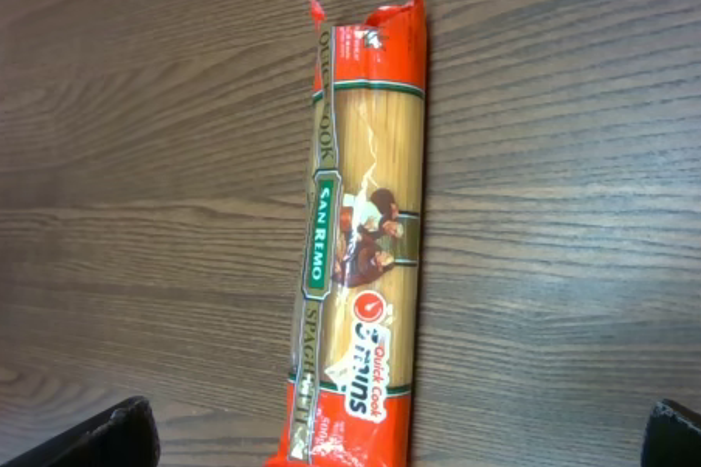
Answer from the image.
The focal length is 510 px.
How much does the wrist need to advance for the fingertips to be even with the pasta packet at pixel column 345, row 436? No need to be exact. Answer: approximately 6 in
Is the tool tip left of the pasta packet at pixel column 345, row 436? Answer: nope
